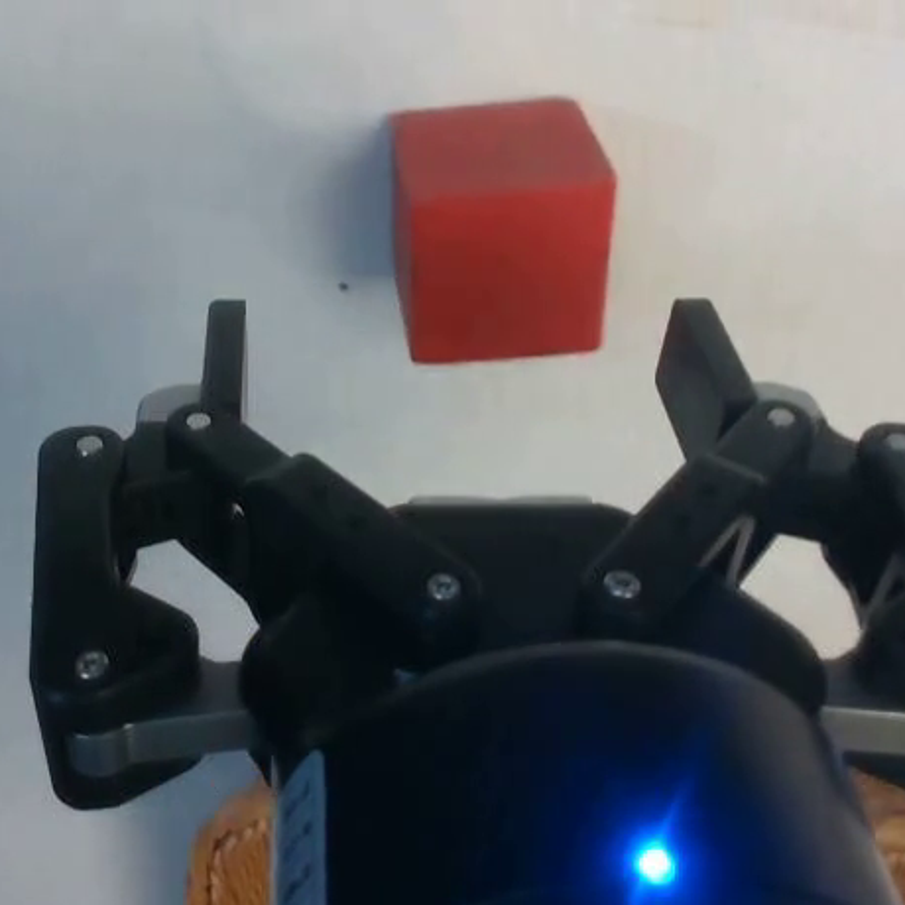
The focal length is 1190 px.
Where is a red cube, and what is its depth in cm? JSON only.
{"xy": [500, 229], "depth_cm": 28.2}
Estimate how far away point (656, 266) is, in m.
0.345
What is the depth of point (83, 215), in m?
0.337
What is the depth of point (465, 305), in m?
0.294
